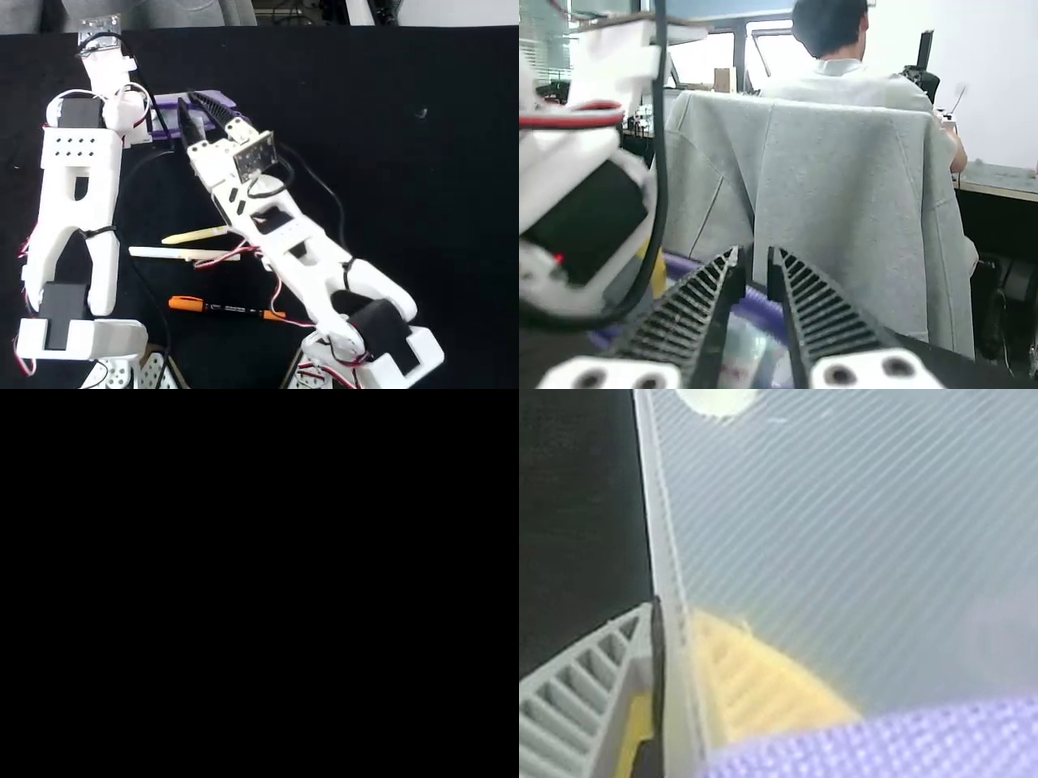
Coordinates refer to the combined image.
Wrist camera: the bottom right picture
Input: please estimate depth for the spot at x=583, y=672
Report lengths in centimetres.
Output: 11.6 centimetres
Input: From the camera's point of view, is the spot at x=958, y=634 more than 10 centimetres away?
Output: yep
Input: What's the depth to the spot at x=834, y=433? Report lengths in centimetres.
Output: 22.8 centimetres
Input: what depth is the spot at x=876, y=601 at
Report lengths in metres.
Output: 0.209 metres
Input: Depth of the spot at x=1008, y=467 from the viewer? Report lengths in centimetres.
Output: 23.1 centimetres
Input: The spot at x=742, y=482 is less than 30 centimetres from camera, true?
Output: yep
